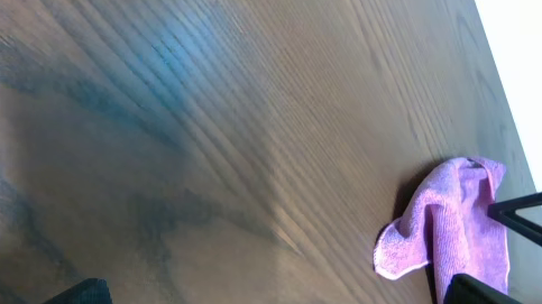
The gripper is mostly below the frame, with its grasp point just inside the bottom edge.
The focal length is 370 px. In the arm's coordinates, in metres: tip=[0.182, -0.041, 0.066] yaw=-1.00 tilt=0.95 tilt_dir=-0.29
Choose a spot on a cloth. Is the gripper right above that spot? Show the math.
Cloth: pixel (446, 233)
Where the gripper would land: (126, 259)
Offset right in the picture ≈ 0.287 m
Offset up in the picture ≈ -0.004 m
Picture right, in the arm's axes = (cos(yaw), sin(yaw)) = (cos(-1.00), sin(-1.00)) = (0.540, -0.841)
Picture up, in the arm's axes = (-sin(yaw), cos(yaw)) = (0.841, 0.540)
Move = offset right × picture right + offset up × picture up = 0.287 × (0.540, -0.841) + (-0.004) × (0.841, 0.540) = (0.152, -0.244) m
Target = tip + move = (0.182, -0.041) + (0.152, -0.244) = (0.334, -0.285) m
Distance to move = √(0.152² + (-0.244)²) = 0.287 m
Lined up (within 0.02 m)? 0.287 ≥ 0.02, so no
